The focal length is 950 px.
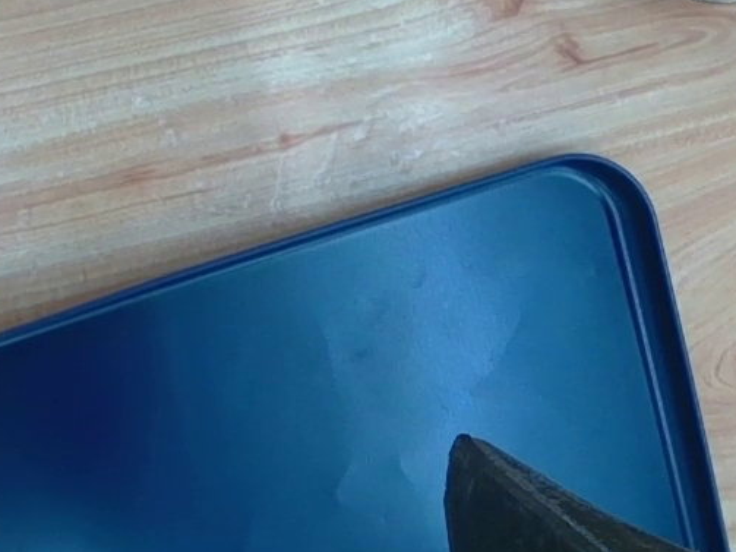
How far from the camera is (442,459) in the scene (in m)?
0.251

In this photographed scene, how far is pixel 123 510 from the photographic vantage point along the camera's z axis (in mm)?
225

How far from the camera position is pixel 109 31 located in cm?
21.8

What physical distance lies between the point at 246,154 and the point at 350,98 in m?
0.029

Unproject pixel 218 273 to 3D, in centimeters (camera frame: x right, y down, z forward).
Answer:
(-3.7, -0.1, 22.9)

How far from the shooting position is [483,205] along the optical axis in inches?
9.81

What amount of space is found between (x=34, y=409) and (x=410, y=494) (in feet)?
0.324

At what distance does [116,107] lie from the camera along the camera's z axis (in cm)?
22.0

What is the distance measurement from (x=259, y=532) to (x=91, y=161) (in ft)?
0.331

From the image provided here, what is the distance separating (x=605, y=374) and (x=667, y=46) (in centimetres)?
8.5

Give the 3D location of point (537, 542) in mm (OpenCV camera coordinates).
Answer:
(19, 31, 112)

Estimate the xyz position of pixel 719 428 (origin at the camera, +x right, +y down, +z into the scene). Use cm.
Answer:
(9.4, 4.2, 27.6)

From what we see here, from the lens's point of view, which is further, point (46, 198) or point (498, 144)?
point (498, 144)

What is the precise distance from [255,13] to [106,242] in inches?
2.55

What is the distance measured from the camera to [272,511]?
23.7cm

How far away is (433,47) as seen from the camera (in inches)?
9.59

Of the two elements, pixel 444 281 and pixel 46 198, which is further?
pixel 444 281

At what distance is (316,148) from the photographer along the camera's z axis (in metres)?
0.236

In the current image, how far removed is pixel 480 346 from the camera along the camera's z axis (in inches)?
9.92

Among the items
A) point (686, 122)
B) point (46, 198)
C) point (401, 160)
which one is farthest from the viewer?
point (686, 122)

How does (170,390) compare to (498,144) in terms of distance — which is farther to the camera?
(498,144)

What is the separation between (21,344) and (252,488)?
2.67 inches

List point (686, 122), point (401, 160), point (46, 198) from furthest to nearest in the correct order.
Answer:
1. point (686, 122)
2. point (401, 160)
3. point (46, 198)
